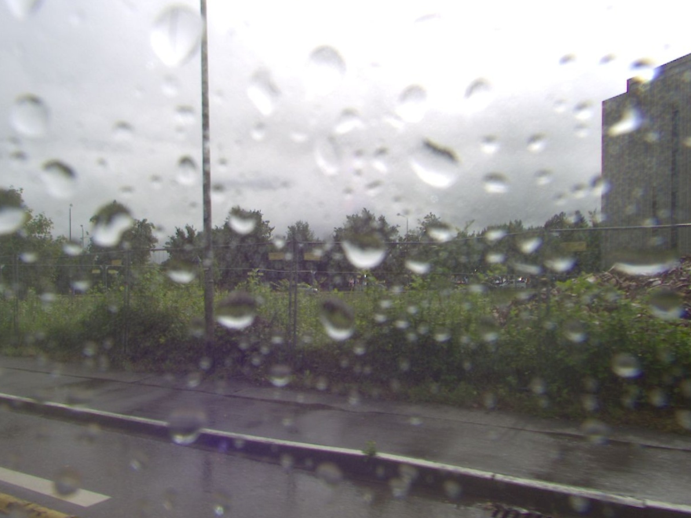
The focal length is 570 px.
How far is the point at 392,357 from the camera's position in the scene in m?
7.91

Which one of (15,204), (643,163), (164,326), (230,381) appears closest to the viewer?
(230,381)

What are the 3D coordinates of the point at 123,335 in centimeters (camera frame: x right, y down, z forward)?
(-412, 135, 1011)

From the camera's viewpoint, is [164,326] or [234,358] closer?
[234,358]

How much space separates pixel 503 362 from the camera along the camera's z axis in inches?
278

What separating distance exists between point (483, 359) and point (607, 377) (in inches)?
55.5

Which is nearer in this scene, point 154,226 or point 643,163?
point 154,226

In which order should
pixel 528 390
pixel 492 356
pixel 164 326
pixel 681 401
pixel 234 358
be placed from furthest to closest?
pixel 164 326 > pixel 234 358 > pixel 492 356 > pixel 528 390 > pixel 681 401

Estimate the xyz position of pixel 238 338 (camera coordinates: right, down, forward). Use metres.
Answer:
(-1.72, 1.22, 8.91)

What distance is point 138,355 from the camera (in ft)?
32.0

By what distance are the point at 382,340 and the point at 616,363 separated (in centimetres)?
283

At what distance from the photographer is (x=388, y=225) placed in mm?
70323

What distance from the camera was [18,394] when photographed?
284 inches

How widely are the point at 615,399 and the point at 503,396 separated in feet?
3.82

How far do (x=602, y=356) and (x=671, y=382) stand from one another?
674 millimetres

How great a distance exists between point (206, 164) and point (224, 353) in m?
2.89

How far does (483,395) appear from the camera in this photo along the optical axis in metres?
6.74

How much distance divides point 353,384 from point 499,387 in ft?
6.03

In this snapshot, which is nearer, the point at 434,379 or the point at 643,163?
the point at 434,379

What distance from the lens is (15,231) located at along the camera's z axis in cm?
2202

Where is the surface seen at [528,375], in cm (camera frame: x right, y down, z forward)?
(222, 139, 722)

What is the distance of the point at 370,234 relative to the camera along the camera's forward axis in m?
68.8

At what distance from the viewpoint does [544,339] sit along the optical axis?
23.0ft
